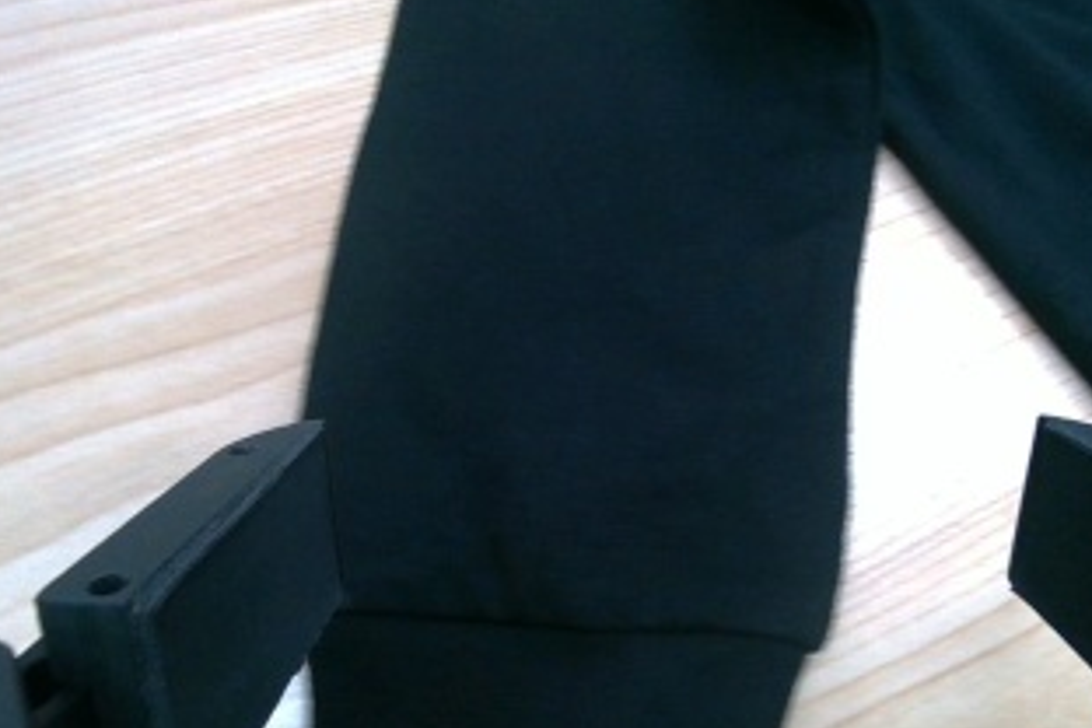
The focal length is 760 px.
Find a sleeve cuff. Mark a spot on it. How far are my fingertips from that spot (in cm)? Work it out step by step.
Where the fingertips would meet: pixel (657, 456), depth ≈ 11.4 cm
Sleeve cuff: pixel (551, 722), depth ≈ 12.6 cm
Ahead = object depth − fingertip depth = 12.6 − 11.4 = 1.2 cm
Right of the fingertips ≈ -1.6 cm
Down from the fingertips ≈ 4.5 cm
Straight-line distance = √(ahead² + right² + down²) = √(1.2² + (-1.6)² + 4.5²) = 4.9 cm
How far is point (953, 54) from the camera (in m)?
0.192
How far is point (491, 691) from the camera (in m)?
0.127
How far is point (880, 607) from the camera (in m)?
0.138
